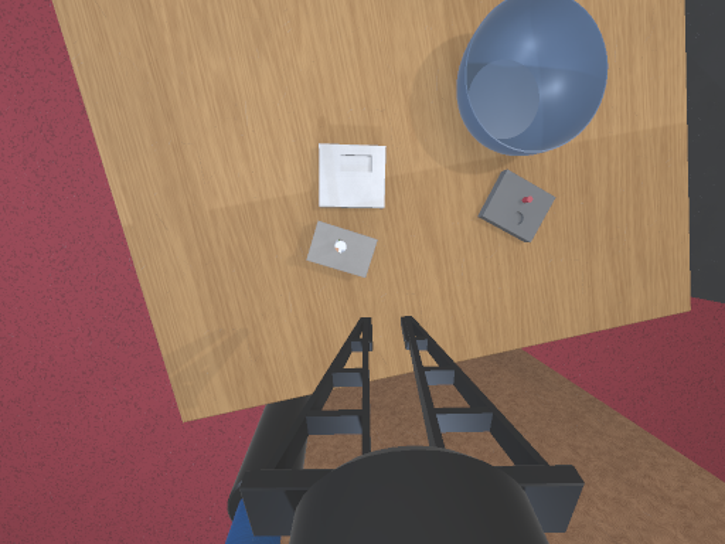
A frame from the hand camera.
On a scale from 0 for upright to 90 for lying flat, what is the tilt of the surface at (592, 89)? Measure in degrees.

5

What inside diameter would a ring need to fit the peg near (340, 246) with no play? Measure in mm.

11

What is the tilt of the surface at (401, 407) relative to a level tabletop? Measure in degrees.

90

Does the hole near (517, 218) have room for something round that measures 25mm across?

No

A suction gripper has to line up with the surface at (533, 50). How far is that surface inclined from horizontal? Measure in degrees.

46

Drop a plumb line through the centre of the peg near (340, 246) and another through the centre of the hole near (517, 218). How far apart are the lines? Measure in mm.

217

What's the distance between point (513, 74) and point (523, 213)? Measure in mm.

161

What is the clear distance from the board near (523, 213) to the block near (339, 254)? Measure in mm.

132

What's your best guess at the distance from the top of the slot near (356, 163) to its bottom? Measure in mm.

5

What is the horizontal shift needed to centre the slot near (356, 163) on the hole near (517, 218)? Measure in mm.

205

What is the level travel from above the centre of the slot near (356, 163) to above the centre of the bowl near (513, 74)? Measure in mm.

191

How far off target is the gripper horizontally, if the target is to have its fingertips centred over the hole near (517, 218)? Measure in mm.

201

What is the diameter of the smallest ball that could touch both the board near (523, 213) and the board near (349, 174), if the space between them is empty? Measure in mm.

120

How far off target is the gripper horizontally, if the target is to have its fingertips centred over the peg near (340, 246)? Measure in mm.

46

